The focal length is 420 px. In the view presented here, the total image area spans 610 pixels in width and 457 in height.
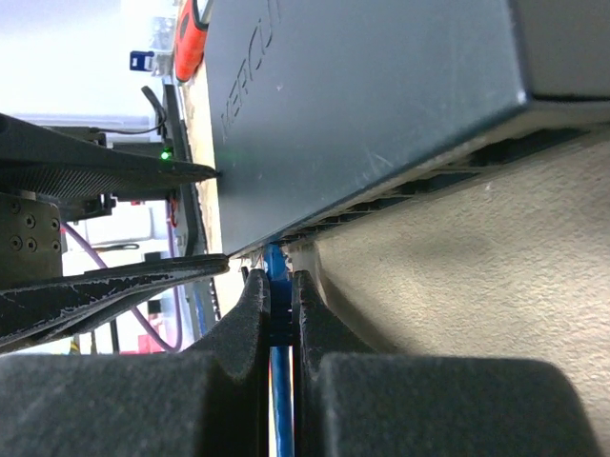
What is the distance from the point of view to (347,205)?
8.1cm

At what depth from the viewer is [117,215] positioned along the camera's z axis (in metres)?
0.797

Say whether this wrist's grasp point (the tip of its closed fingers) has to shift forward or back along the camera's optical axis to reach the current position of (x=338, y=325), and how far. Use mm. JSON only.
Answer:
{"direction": "back", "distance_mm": 55}

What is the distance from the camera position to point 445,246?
9.4cm

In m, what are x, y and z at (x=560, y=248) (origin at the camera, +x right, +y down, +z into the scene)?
(0.042, 0.003, 0.069)

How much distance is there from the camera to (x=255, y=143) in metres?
0.121

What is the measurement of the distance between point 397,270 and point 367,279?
0.015 meters

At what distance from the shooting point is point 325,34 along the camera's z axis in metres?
0.079

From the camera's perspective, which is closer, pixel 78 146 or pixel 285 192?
pixel 285 192

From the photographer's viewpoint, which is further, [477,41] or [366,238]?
[366,238]

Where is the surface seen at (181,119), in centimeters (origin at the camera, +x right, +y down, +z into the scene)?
(-13.0, -11.5, 43.1)

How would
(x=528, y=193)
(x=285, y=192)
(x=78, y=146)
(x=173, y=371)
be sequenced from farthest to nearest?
(x=78, y=146) > (x=285, y=192) > (x=528, y=193) > (x=173, y=371)

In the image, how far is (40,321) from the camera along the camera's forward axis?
0.125 m

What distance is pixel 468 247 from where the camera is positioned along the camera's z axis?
87 mm

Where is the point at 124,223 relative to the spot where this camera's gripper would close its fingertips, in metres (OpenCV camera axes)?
(-0.350, -0.039, 0.656)

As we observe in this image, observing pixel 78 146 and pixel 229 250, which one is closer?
pixel 78 146

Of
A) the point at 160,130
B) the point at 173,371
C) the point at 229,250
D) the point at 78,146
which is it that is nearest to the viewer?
the point at 173,371

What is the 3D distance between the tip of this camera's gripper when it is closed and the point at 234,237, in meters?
0.031

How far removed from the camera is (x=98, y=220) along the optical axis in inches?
30.98

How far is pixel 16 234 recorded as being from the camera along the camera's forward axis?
0.159m

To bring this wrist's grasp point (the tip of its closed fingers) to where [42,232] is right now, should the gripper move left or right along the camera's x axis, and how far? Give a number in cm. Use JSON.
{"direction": "left", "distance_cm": 10.5}

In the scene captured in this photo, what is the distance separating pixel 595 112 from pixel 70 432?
0.191ft

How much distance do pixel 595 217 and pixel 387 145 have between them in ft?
0.110

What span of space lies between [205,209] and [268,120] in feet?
0.849

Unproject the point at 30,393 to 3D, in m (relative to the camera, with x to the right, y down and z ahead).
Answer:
(-0.022, 0.013, 0.031)

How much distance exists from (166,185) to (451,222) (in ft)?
0.379

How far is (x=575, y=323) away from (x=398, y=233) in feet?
0.154
